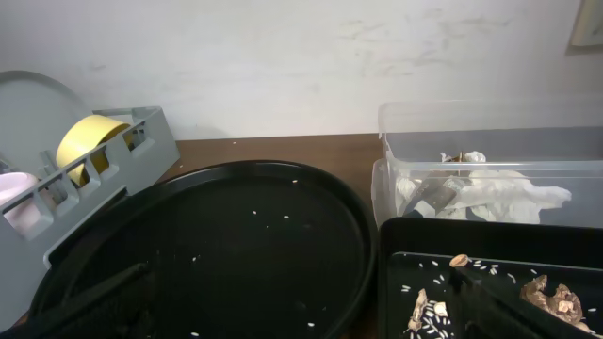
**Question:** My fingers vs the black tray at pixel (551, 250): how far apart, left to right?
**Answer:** Right 23.6 cm

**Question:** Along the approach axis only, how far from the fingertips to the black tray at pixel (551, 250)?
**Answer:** 15.7 cm

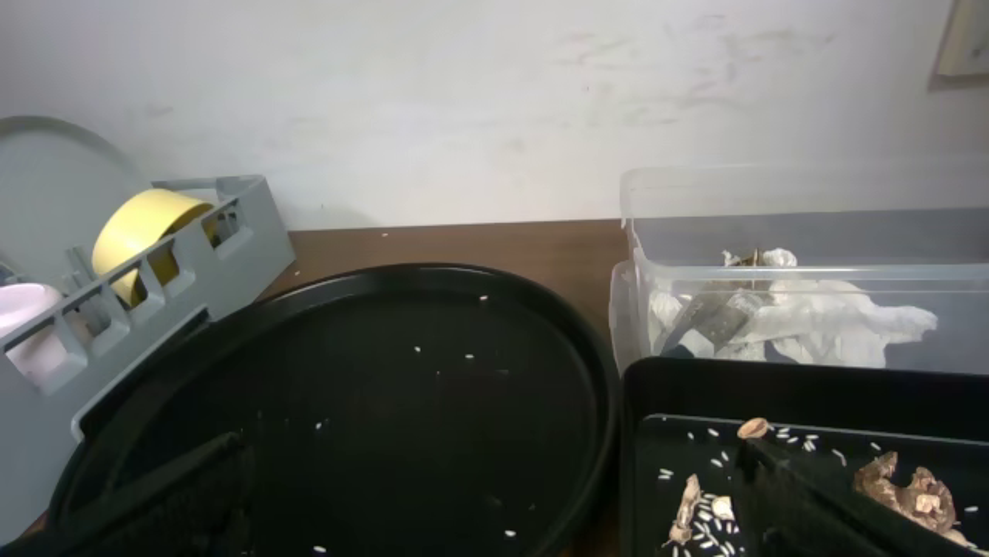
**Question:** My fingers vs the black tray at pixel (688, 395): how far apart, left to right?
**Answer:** Right 12.4 cm

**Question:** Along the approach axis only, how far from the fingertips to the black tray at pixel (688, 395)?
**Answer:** 18.5 cm

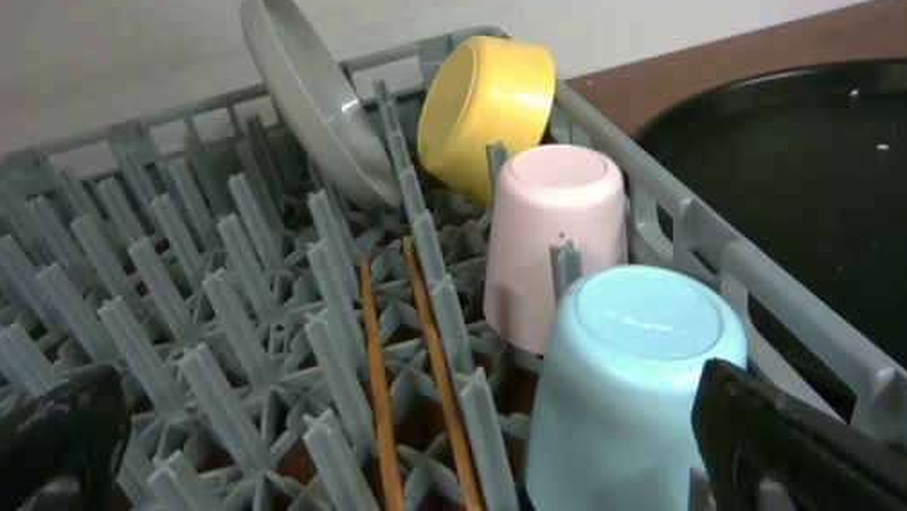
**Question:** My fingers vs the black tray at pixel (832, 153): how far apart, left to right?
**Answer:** Right 29.1 cm

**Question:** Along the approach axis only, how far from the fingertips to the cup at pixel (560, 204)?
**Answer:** 15.3 cm

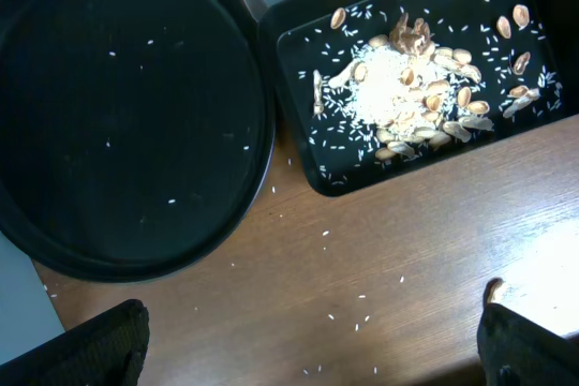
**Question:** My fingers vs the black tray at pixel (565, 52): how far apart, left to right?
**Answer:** Right 23.3 cm

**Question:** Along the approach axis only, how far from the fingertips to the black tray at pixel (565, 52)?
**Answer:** 27.3 cm

